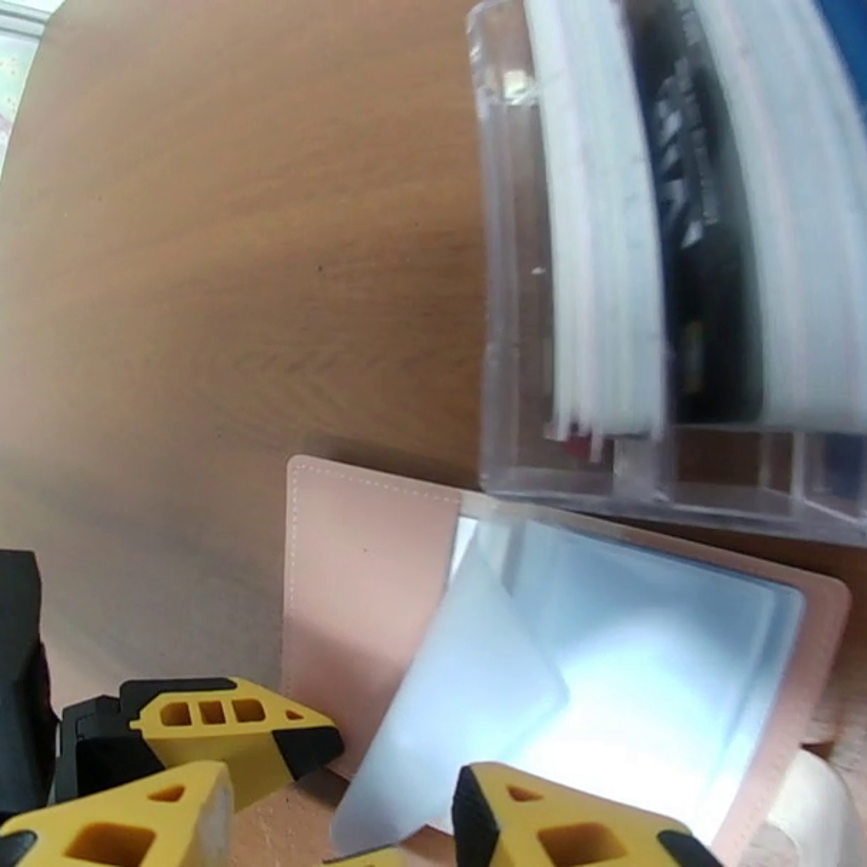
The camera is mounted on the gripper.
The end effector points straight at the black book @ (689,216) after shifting 4.6 centimetres right and 8.5 centimetres up.
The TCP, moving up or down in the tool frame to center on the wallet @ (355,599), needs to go 3.6 centimetres down.
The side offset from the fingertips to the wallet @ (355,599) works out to 0.6 centimetres left.
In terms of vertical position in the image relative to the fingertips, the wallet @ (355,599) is further up.
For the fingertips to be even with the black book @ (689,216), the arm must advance 2.5 centimetres.
